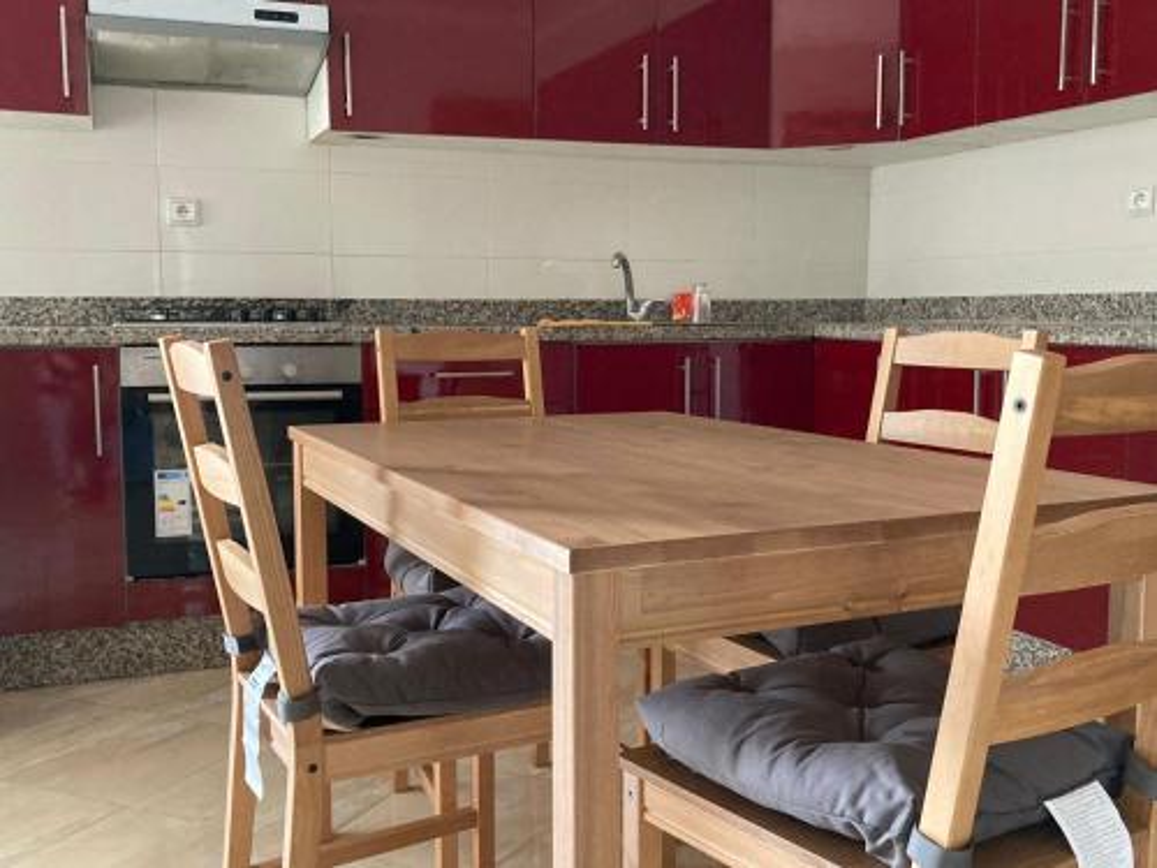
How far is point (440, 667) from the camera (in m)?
1.622
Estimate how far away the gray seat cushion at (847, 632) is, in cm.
188.4
